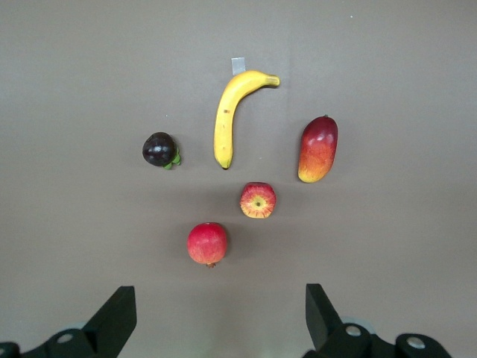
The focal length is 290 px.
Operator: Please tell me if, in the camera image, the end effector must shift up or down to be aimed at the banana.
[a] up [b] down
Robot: a
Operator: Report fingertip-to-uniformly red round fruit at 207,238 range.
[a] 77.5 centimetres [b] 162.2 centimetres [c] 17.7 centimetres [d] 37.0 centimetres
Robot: d
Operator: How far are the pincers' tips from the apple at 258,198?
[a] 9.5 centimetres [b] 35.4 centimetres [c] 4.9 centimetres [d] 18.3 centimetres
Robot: b
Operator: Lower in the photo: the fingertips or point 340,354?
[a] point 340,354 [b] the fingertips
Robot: a
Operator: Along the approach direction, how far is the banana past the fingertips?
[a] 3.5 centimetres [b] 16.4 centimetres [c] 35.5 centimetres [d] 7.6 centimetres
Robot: c
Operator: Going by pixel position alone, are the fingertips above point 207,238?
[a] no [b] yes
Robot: a
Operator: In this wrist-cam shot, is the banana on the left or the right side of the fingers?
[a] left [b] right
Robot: b
